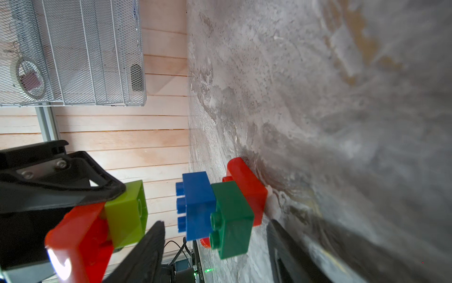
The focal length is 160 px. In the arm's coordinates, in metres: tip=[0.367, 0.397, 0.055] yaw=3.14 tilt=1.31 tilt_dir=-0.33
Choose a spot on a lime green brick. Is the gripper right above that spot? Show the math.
Lime green brick: at (127, 213)
Where the gripper would land: (218, 229)
Error right in the picture ≈ -0.019 m
Error up in the picture ≈ 0.008 m
Picture right, in the arm's axes = (cos(yaw), sin(yaw)) = (cos(3.14), sin(3.14)) = (-1.000, 0.002)
Picture up, in the arm's axes = (-sin(yaw), cos(yaw)) = (-0.002, -1.000)
Move = error right × picture right + error up × picture up = -0.019 × (-1.000, 0.002) + 0.008 × (-0.002, -1.000) = (0.019, -0.008) m
New position = tip + move = (0.367, 0.397) + (0.019, -0.008) = (0.386, 0.389) m
Length of the move = √(0.019² + (-0.008)²) = 0.021 m
Lined up (within 0.02 m)? 0.021 ≥ 0.02, so no
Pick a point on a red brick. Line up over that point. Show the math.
Red brick: at (246, 186)
Where the gripper would land: (218, 229)
Error right in the picture ≈ -0.016 m (as if seen from straight overhead; perspective puts the point's pixel right of the landing spot)
Error up in the picture ≈ 0.016 m
Picture right, in the arm's axes = (cos(yaw), sin(yaw)) = (cos(3.14), sin(3.14)) = (-1.000, 0.002)
Picture up, in the arm's axes = (-sin(yaw), cos(yaw)) = (-0.002, -1.000)
Move = error right × picture right + error up × picture up = -0.016 × (-1.000, 0.002) + 0.016 × (-0.002, -1.000) = (0.016, -0.016) m
New position = tip + move = (0.367, 0.397) + (0.016, -0.016) = (0.383, 0.381) m
Length of the move = √(0.016² + (-0.016)²) = 0.023 m
Lined up before the move (within 0.02 m)? 0.023 ≥ 0.02, so no
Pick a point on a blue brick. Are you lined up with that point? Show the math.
Blue brick: at (195, 206)
Where the gripper would land: (218, 229)
Error right in the picture ≈ -0.007 m
Error up in the picture ≈ 0.013 m
Picture right, in the arm's axes = (cos(yaw), sin(yaw)) = (cos(3.14), sin(3.14)) = (-1.000, 0.002)
Picture up, in the arm's axes = (-sin(yaw), cos(yaw)) = (-0.002, -1.000)
Move = error right × picture right + error up × picture up = -0.007 × (-1.000, 0.002) + 0.013 × (-0.002, -1.000) = (0.007, -0.013) m
New position = tip + move = (0.367, 0.397) + (0.007, -0.013) = (0.374, 0.384) m
Length of the move = √(0.007² + (-0.013)²) = 0.015 m
Lined up (within 0.02 m)? 0.015 < 0.02, so yes
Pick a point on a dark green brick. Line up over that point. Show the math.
Dark green brick: at (232, 220)
Where the gripper would land: (218, 229)
Error right in the picture ≈ 0.008 m
Error up in the picture ≈ 0.010 m
Picture right, in the arm's axes = (cos(yaw), sin(yaw)) = (cos(3.14), sin(3.14)) = (-1.000, 0.002)
Picture up, in the arm's axes = (-sin(yaw), cos(yaw)) = (-0.002, -1.000)
Move = error right × picture right + error up × picture up = 0.008 × (-1.000, 0.002) + 0.010 × (-0.002, -1.000) = (-0.008, -0.010) m
New position = tip + move = (0.367, 0.397) + (-0.008, -0.010) = (0.359, 0.387) m
Length of the move = √((-0.008)² + (-0.010)²) = 0.013 m
Lined up before the move (within 0.02 m)? 0.013 < 0.02, so yes
